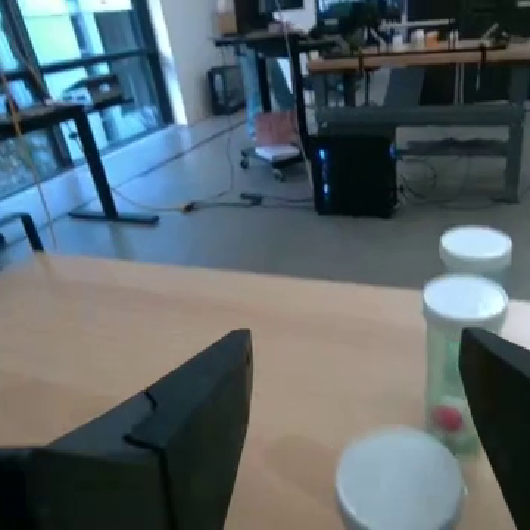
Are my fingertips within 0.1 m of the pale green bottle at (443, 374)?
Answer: Yes.
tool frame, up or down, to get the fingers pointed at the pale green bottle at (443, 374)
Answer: Down.
